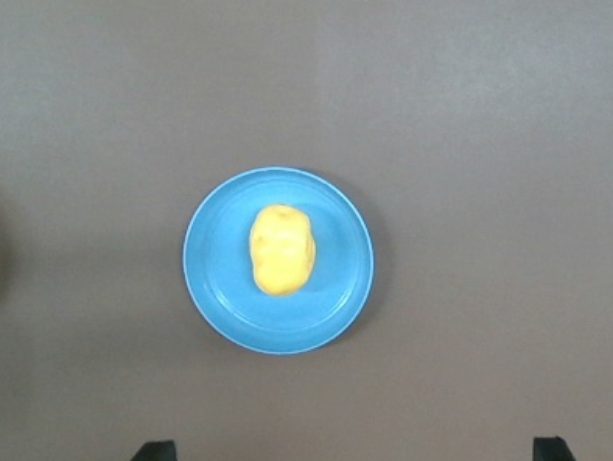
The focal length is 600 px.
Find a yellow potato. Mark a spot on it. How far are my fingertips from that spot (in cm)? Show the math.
Where the fingertips would meet: at (356, 449), depth ~ 16.4 cm
Yellow potato: at (283, 246), depth ~ 58.8 cm
Forward = object depth - fingertip depth = 58.8 - 16.4 = 42.4 cm
Right of the fingertips ~ -9.8 cm
Down from the fingertips ~ -4.3 cm
Distance = sqrt(forward**2 + right**2 + down**2) = sqrt(42.4**2 + (-9.8)**2 + (-4.3)**2) = 43.7 cm
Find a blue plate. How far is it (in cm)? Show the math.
Location: (290, 324)
Edge pixels: (184, 260), (372, 260)
Size in the image = 372 - 184 = 188 px
Real size ~ 19.7 cm
Depth = focal length * real size / size in the image = 600 * 19.7 / 188 = 62.9 cm
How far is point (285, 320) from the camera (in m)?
0.648
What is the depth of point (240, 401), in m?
0.677
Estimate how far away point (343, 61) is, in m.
0.618
